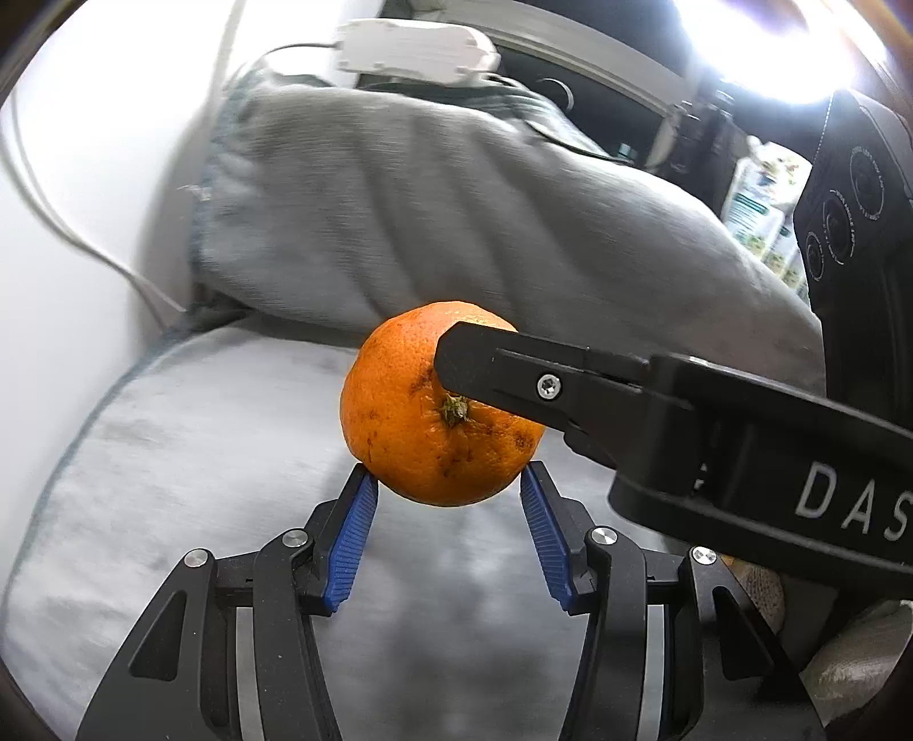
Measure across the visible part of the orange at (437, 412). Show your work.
Real size: about 6.6 cm
Opposite edges: (409, 311), (464, 503)
Apparent size = sqrt((464 - 409)^2 + (503 - 311)^2) = 200 px
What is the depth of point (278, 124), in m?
0.175
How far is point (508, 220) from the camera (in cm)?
20.6
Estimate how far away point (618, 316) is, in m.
0.235
